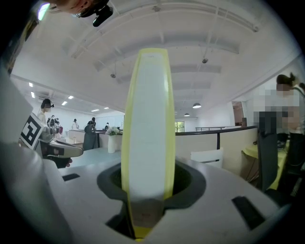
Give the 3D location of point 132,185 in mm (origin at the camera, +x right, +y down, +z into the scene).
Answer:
(-18, 59, 50)

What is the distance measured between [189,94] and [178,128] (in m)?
2.991

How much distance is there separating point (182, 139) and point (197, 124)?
603.3cm

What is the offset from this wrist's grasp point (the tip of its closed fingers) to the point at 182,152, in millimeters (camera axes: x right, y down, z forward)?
(348, 326, 655)

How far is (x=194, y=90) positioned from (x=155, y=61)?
16.885 ft

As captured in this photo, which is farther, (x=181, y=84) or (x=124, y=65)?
(x=181, y=84)

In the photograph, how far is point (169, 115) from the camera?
0.208ft

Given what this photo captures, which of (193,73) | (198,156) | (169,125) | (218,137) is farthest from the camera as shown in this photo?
(193,73)

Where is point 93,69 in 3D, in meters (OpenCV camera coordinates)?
(-2.511, -2.141, 2.110)

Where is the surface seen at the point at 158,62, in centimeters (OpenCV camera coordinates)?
(0.7, -7.8, 8.1)

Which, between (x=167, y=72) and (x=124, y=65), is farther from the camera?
(x=124, y=65)

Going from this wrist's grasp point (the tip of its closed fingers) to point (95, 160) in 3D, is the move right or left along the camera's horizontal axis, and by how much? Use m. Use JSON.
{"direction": "left", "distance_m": 0.582}

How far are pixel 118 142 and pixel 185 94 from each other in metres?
4.959

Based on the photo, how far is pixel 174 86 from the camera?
13.093ft

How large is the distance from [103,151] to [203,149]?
1.295m

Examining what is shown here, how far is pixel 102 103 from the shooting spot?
3.122 m

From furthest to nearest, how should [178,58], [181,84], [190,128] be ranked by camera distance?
[190,128]
[181,84]
[178,58]

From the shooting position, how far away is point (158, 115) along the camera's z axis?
0.205ft

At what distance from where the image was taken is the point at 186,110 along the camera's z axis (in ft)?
19.684

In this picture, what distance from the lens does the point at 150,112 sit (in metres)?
0.064

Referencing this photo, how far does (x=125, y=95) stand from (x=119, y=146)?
4.187m

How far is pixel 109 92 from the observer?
3310 mm

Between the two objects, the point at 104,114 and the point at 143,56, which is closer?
the point at 143,56

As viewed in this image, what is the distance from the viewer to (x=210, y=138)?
70.1 centimetres

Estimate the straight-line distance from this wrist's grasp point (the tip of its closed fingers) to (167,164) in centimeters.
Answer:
5.7

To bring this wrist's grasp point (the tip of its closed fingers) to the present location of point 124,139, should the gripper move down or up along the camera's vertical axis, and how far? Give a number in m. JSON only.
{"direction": "up", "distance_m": 0.036}

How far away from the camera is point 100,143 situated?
1061 millimetres
